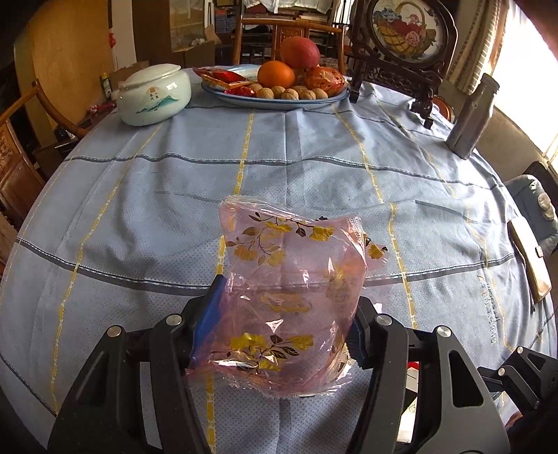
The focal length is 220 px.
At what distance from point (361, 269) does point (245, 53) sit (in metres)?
4.059

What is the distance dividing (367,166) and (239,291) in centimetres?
23.1

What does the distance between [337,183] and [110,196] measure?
257 millimetres

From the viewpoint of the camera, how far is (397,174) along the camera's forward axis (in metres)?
0.253

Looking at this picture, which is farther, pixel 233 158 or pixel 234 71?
pixel 234 71

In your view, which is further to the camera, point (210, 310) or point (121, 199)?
point (121, 199)

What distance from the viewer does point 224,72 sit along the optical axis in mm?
331

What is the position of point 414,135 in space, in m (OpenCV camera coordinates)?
(0.277, -0.181, 0.351)

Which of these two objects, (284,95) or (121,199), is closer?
(121,199)

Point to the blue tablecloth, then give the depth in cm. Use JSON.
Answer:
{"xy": [157, 217], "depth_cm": 17.5}

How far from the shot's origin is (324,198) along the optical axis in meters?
0.207

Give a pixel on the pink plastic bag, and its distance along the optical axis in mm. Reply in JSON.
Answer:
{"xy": [293, 286], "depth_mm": 86}

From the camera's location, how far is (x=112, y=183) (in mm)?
199

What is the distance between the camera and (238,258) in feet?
0.308

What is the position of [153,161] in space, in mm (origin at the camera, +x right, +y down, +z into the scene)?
(-153, -76, 222)

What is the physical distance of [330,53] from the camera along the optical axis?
270.4 centimetres

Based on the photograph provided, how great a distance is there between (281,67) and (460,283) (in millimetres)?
430

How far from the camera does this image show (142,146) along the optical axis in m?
0.244

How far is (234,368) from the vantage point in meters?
0.072

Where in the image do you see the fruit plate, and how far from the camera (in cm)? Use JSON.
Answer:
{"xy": [276, 101], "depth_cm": 30.3}
